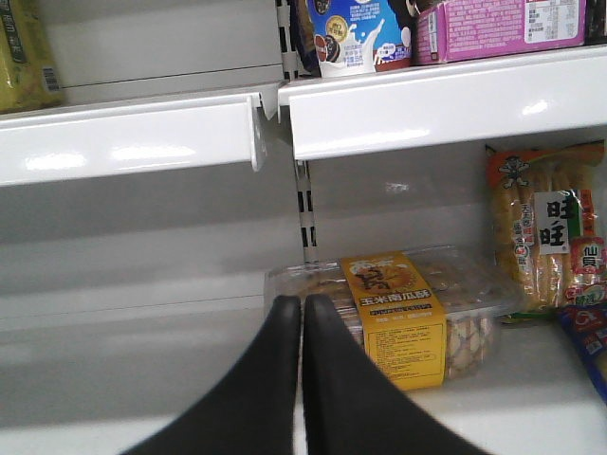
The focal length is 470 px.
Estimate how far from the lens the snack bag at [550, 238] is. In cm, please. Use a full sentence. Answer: The depth at the snack bag at [550, 238] is 51.5 cm.
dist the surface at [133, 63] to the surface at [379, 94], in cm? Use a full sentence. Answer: The surface at [133, 63] and the surface at [379, 94] are 43.2 cm apart.
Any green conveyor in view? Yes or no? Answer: No
